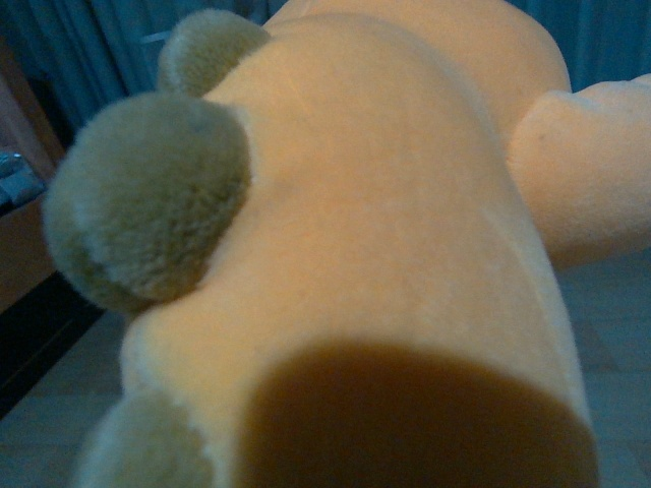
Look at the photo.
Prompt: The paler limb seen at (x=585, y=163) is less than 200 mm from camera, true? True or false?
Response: true

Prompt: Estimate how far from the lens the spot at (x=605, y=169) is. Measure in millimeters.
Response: 94 mm

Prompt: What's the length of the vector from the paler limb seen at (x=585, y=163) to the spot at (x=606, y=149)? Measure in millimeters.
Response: 6 mm

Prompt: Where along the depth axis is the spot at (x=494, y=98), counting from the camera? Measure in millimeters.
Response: 98 mm

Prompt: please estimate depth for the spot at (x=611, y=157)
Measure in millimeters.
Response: 94 mm

